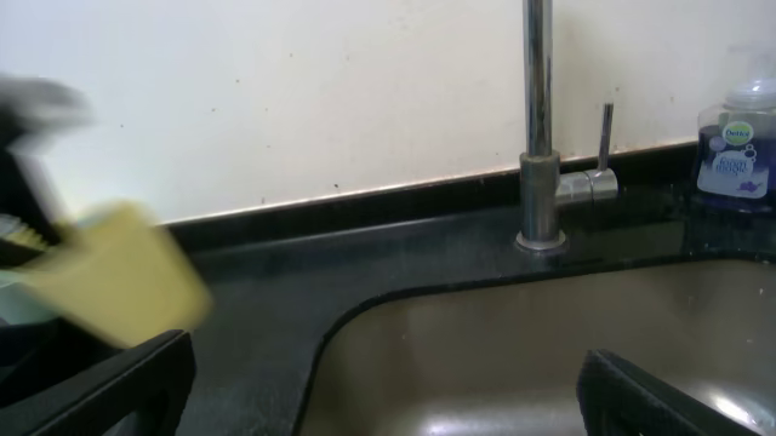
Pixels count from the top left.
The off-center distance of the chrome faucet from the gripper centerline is sixteen centimetres to the right.
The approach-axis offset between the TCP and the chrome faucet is twenty-nine centimetres.
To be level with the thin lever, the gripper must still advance thirty-one centimetres.
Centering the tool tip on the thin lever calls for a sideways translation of twenty-one centimetres to the right.
